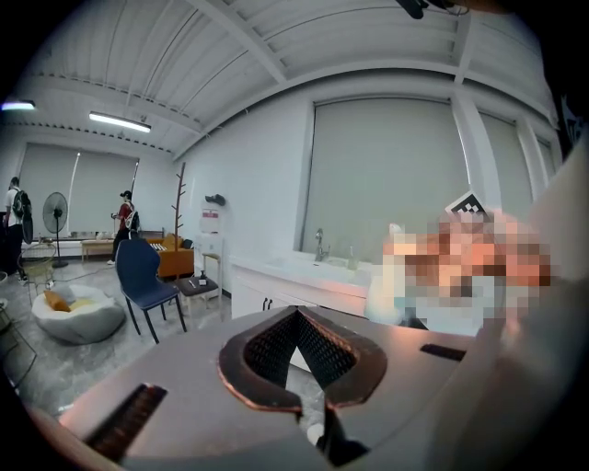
Prompt: I'm wondering how far the spot at pixel [324, 125] is from the spot at pixel [367, 189].
[A] 3 ft
[B] 8 ft
[C] 5 ft
Response: [A]

Prompt: What depth does the camera see the spot at pixel [303, 132] at?
[A] 6 ft
[B] 4 ft
Response: [B]

Prompt: Compare the depth of the spot at pixel [190, 191] and the spot at pixel [183, 252]; which is closer to the camera?
[A] the spot at pixel [190, 191]
[B] the spot at pixel [183, 252]
Response: [B]

Prompt: Which one is less deep in the scene, the spot at pixel [367, 189] or the spot at pixel [282, 208]?
[A] the spot at pixel [282, 208]
[B] the spot at pixel [367, 189]
Response: [B]

